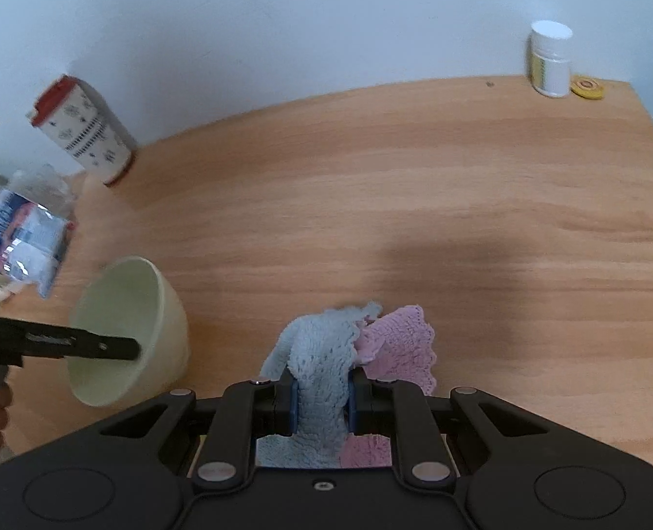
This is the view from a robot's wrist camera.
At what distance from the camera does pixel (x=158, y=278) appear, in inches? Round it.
9 inches, roughly.
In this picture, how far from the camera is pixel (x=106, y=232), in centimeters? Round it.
41 centimeters.
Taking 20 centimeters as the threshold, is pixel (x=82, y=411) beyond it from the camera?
Yes.
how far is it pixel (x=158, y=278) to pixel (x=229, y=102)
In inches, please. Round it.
Best guess: 11 inches.
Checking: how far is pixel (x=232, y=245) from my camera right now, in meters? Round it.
The camera is 0.31 meters from pixel (x=232, y=245).
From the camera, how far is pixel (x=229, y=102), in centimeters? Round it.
Around 41 centimeters.
